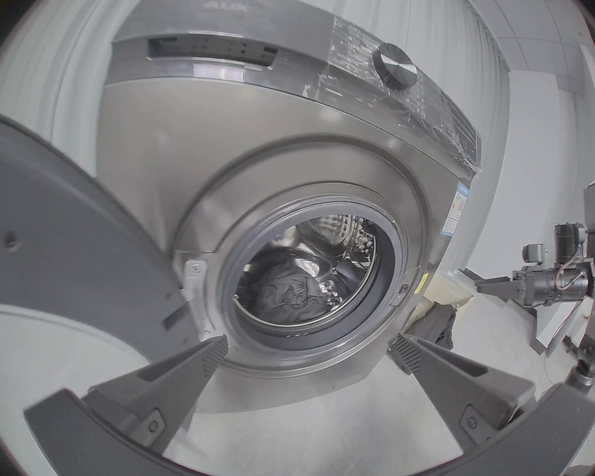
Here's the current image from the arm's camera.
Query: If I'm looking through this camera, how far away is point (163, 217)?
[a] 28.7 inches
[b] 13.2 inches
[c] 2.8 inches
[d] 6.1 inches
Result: d
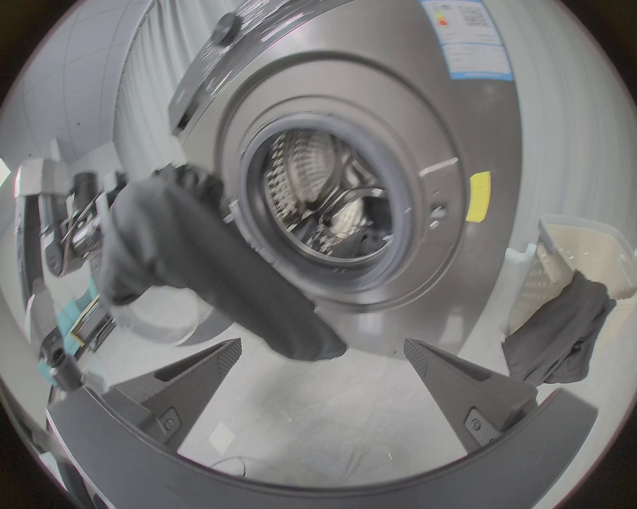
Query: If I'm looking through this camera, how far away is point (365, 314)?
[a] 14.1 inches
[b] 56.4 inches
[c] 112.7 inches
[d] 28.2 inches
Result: a
